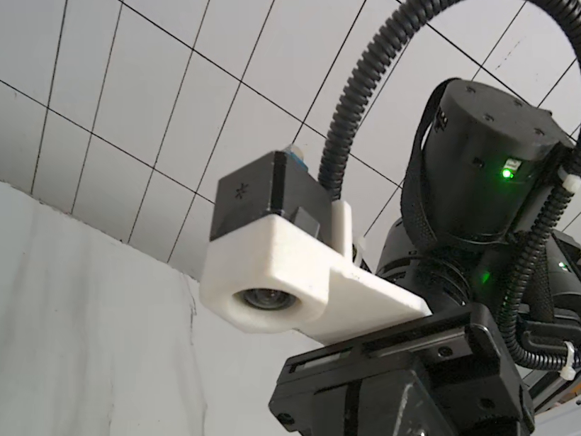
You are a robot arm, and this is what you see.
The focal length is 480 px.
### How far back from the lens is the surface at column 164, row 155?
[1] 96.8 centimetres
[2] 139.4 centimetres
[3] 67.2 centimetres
3

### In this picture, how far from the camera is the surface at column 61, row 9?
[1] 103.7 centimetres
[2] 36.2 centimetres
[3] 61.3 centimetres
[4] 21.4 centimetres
3

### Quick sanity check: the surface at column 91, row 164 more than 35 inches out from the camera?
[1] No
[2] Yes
1

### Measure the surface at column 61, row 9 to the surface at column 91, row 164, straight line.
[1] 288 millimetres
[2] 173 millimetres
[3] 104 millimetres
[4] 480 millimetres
2

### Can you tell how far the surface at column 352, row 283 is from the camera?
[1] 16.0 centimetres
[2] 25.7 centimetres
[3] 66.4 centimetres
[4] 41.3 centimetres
1

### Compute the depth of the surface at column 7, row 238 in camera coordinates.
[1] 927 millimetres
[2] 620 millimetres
2

